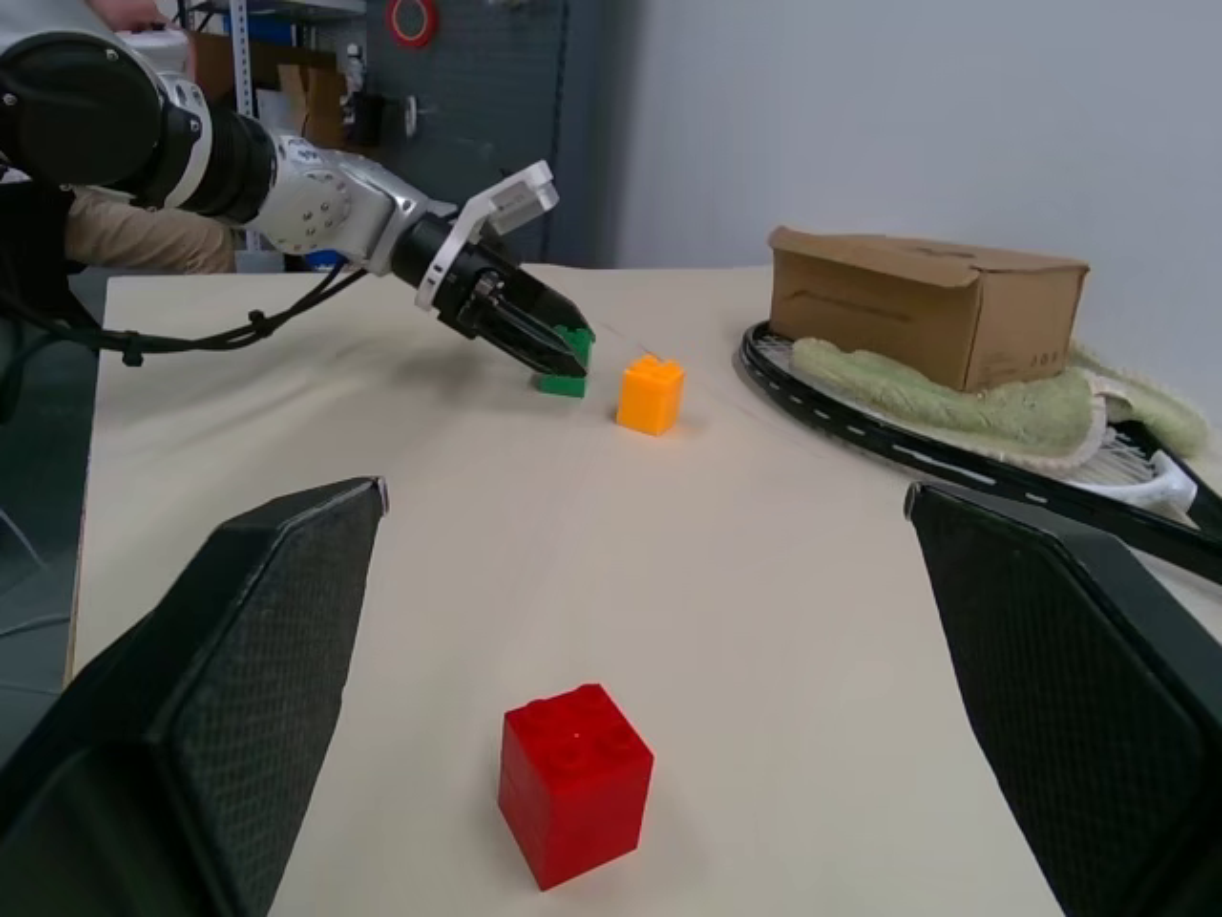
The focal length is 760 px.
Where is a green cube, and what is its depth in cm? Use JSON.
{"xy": [579, 339], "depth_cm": 50.5}
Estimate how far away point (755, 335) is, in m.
0.669
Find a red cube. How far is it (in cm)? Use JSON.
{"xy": [575, 759], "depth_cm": 19.3}
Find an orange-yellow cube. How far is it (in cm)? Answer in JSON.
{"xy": [652, 396], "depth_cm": 46.7}
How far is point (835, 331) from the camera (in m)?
0.614
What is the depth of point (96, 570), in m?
0.295
